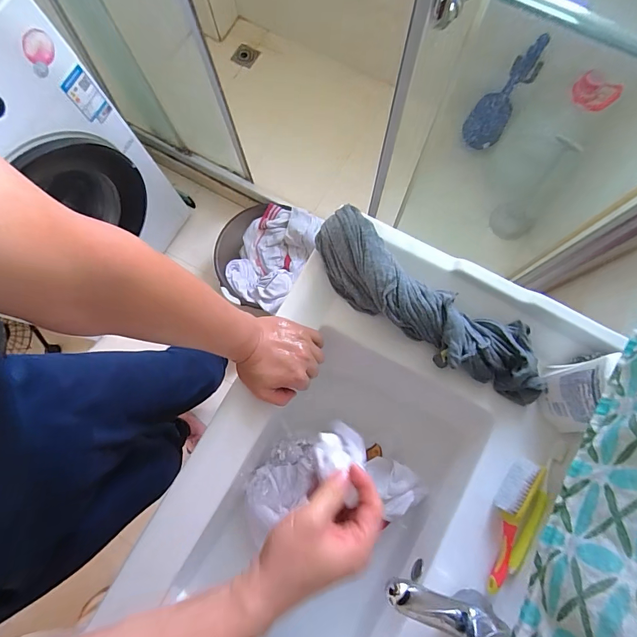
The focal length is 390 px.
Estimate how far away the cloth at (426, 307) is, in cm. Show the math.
Edges: (316, 234), (541, 388)
True span ~ 37.4 cm
Apparent span = sqrt((541 - 316)**2 + (388 - 234)**2) = 273 px
Distance from the camera = focal length * true span / apparent span = 390 * 37.4 / 273 = 53.4 cm
